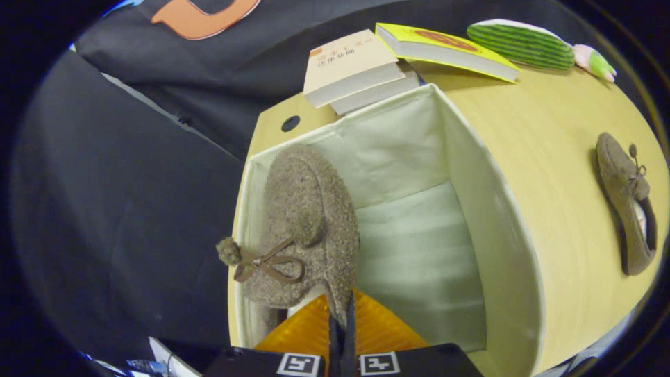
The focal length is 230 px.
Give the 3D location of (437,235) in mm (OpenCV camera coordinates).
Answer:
(123, 62, 249)

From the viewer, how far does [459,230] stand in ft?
0.77

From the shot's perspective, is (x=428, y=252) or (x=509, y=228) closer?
(x=509, y=228)

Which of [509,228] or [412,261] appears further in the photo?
[412,261]

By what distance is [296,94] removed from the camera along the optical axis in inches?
26.32

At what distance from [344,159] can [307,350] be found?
0.617ft

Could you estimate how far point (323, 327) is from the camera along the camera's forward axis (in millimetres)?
91

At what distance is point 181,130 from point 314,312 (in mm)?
825

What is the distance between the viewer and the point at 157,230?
0.58 metres

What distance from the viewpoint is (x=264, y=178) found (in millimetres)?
215

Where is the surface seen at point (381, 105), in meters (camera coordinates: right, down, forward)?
(0.036, -0.076, 0.167)

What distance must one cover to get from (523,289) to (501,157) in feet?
0.83

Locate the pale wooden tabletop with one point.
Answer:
(555,157)

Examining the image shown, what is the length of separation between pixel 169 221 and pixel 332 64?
28.31 inches

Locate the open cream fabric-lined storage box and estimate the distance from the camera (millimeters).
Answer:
(499, 248), 128 millimeters

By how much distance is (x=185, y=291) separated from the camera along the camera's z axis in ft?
2.03

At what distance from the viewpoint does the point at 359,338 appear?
0.08 meters

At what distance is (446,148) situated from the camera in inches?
8.47

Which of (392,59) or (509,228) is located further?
(392,59)
